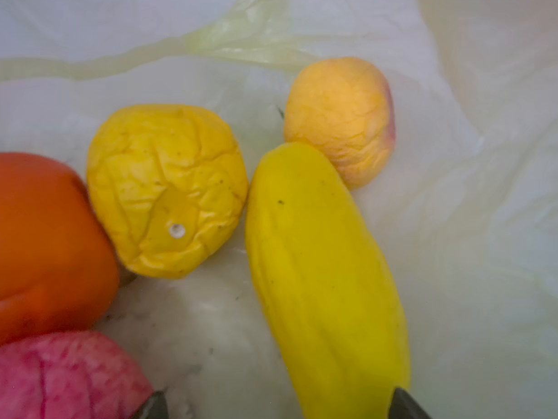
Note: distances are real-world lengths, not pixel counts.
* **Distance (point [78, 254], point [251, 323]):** 0.08 m.
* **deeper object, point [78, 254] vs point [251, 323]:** Point [251, 323].
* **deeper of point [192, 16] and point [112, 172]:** Point [192, 16].
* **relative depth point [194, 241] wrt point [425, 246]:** -0.06 m.
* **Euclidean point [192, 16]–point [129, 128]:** 0.22 m.
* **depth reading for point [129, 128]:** 0.11 m.
